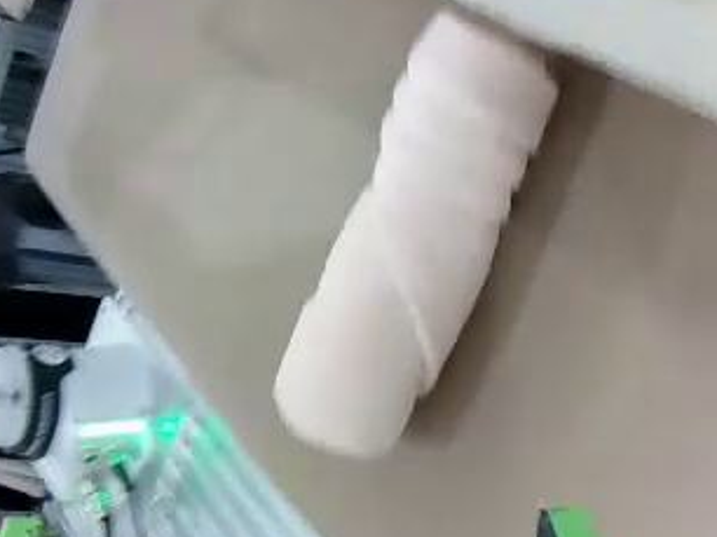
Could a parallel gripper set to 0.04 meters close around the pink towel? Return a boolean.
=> false
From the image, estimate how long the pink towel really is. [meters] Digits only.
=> 0.209
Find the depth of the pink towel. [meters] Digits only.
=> 0.380
